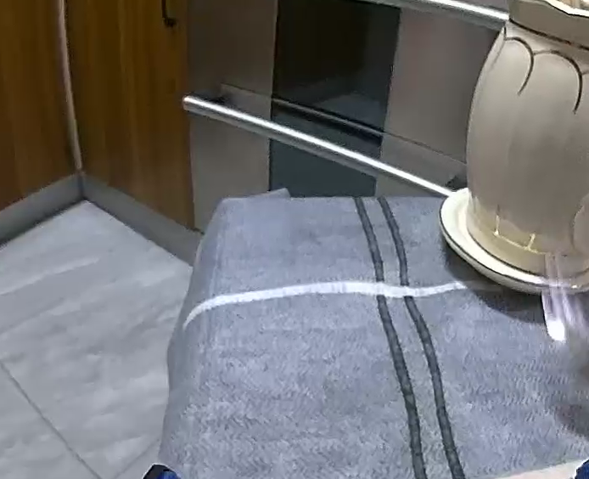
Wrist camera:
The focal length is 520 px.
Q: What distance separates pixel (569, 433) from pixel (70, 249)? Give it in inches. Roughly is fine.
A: Close to 46 in.
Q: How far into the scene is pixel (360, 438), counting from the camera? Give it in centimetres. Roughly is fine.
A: 18 cm or so.
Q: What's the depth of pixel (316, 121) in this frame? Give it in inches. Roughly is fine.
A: That's 28 in.
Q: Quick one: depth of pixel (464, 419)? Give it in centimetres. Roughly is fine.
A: The depth is 19 cm.
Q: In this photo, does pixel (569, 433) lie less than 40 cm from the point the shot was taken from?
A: yes
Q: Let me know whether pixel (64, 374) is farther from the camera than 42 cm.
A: yes
